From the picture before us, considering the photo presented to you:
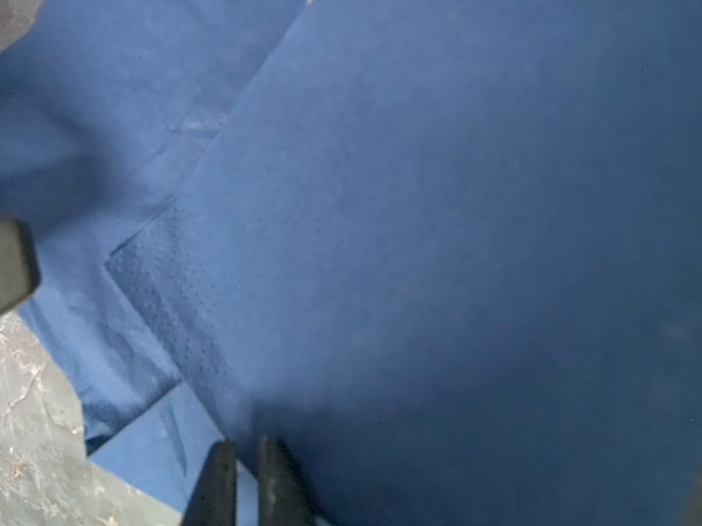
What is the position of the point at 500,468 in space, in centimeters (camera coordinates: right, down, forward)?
(2.0, 2.7, 8.0)

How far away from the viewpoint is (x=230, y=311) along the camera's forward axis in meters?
0.10

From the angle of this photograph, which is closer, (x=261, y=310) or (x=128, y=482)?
(x=261, y=310)

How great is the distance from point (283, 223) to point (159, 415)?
0.06 m

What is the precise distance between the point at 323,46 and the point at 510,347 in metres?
0.05

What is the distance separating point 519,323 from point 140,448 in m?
0.10

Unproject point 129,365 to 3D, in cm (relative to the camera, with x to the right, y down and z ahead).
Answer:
(-5.5, 2.4, 11.4)

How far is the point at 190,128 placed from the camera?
8.8cm

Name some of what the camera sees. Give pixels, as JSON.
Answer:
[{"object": "paper napkin", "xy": [480, 226]}]

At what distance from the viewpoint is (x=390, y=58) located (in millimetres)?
69

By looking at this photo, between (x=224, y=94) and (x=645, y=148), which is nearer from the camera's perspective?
(x=645, y=148)

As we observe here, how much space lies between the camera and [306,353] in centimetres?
9.0

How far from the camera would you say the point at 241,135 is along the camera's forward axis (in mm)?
82

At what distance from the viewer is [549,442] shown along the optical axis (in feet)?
0.25

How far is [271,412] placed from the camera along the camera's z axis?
0.316 ft

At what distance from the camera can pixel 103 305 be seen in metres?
0.11

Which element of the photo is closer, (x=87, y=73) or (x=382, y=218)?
(x=382, y=218)

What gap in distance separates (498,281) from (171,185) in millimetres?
63
